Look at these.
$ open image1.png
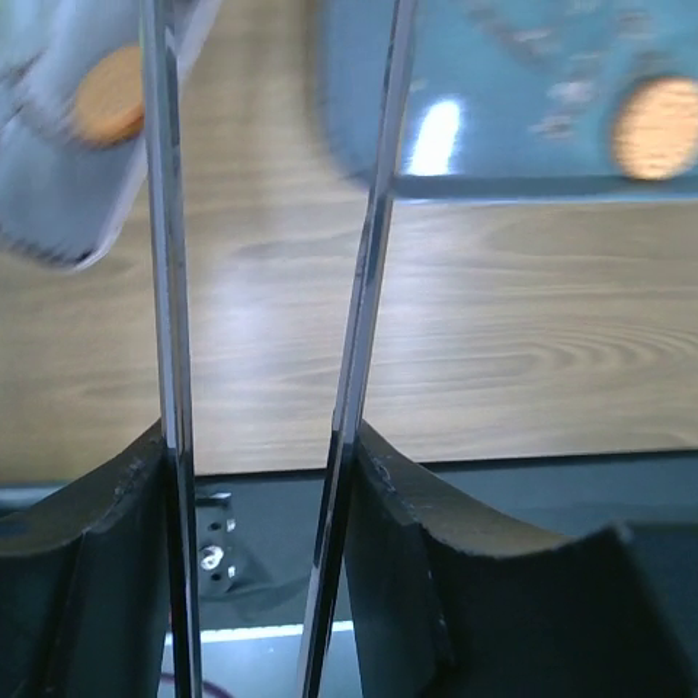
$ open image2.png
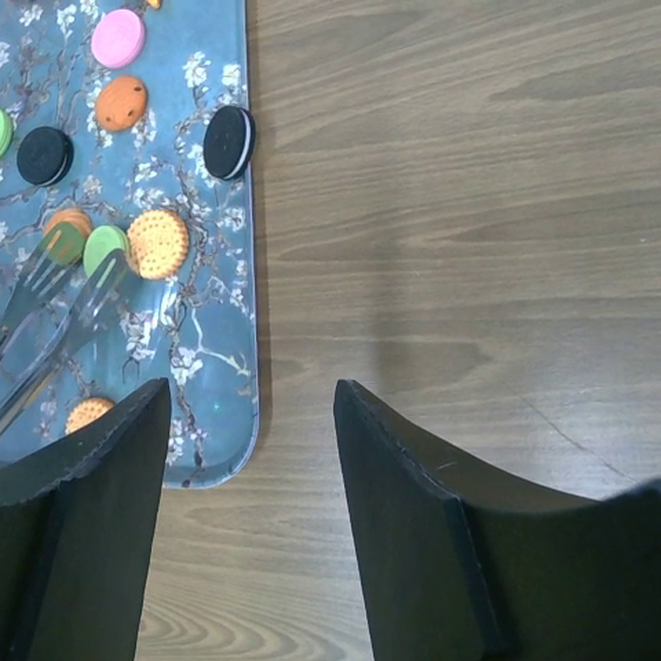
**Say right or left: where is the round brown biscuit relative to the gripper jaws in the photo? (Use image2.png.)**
left

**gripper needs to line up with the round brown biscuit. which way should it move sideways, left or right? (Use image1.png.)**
right

